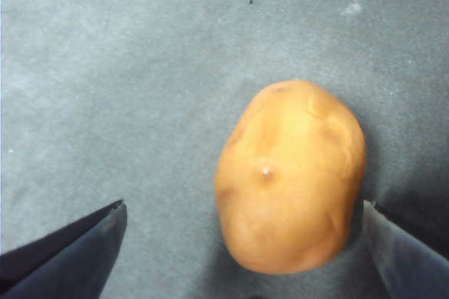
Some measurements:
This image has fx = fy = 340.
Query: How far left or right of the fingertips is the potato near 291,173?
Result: Lining my fingers up with the potato near 291,173 takes a sideways move of 0.6 inches to the right.
